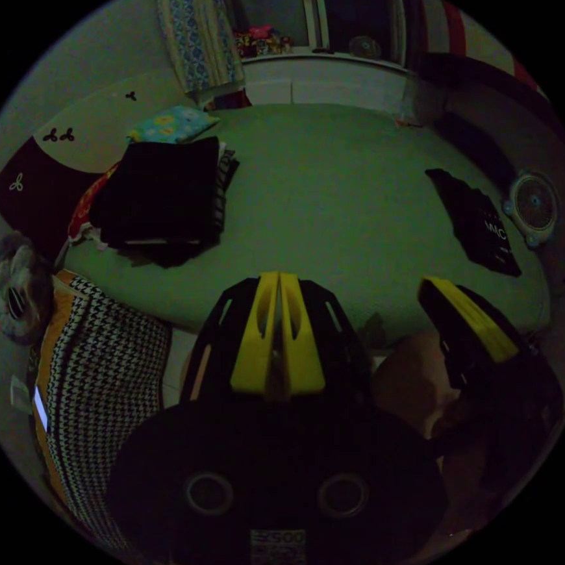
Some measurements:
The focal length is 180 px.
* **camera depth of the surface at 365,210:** 51.3 cm
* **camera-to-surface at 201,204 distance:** 46.5 cm
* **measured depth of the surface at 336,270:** 46.0 cm
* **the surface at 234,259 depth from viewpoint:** 49.9 cm
